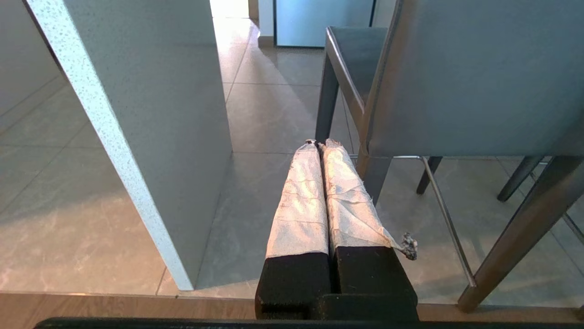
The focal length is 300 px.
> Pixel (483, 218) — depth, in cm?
98.6 cm or so.
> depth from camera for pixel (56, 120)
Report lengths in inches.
Roughly 52.9 in.
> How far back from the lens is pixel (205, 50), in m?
Around 0.803 m.
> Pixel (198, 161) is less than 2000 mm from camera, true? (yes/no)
Yes
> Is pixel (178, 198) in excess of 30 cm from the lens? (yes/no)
Yes
